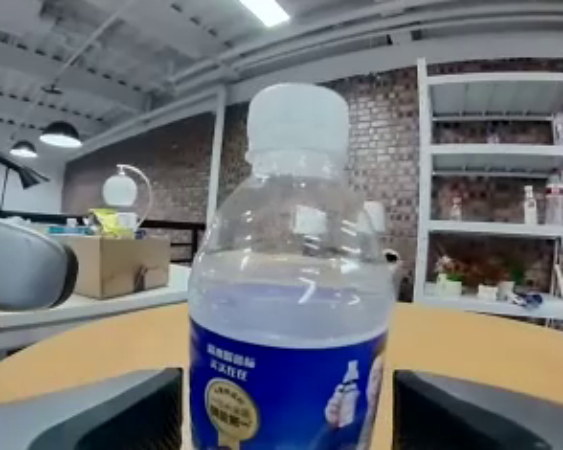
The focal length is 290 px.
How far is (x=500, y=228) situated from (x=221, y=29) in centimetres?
300.2

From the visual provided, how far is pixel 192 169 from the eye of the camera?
338.2 centimetres

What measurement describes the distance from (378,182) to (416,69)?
1.002 m

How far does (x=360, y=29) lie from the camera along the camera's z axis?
1.959 meters

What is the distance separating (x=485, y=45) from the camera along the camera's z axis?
1743mm

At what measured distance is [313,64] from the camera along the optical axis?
2.574 m

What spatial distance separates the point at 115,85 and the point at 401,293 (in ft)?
14.306

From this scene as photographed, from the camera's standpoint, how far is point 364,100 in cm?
229.8

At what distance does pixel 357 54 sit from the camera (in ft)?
7.652

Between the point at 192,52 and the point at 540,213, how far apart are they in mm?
3280

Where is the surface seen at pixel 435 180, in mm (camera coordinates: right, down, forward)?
(1135, -330, 1959)

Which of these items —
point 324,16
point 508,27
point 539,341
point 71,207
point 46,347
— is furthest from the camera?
point 71,207

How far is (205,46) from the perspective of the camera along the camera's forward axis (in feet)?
8.698

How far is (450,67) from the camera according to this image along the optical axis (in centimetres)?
191.8

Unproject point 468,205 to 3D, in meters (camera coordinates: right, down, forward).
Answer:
(1.336, -0.143, 1.844)

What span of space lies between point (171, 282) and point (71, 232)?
68.6 cm

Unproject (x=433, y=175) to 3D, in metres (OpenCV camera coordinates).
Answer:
(1.119, -0.371, 1.956)

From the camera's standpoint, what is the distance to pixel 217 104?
9.959 ft

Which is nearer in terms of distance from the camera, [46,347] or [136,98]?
[46,347]

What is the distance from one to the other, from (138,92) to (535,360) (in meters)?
4.849

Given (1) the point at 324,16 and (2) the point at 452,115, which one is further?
(1) the point at 324,16

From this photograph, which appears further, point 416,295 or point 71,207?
point 71,207

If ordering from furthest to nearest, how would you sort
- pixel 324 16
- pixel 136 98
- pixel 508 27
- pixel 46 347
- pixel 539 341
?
1. pixel 136 98
2. pixel 324 16
3. pixel 508 27
4. pixel 539 341
5. pixel 46 347
